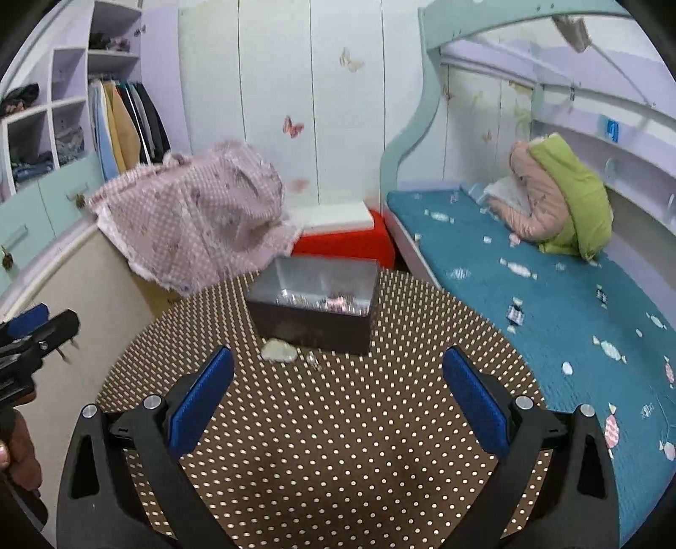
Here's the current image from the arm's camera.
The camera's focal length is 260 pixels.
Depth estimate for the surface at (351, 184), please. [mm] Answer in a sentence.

From the viewpoint of this photo, the surface at (351, 184) is 1504 millimetres away.

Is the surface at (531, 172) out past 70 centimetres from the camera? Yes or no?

yes

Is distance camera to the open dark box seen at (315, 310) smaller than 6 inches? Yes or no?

no

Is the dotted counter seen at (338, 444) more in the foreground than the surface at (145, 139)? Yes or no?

yes

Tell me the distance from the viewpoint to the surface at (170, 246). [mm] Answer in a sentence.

From the lens, the surface at (170, 246) is about 784 millimetres away.

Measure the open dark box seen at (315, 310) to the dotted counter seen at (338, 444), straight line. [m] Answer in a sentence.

The distance from the open dark box seen at (315, 310) to the dotted counter seen at (338, 444) is 0.135 metres.

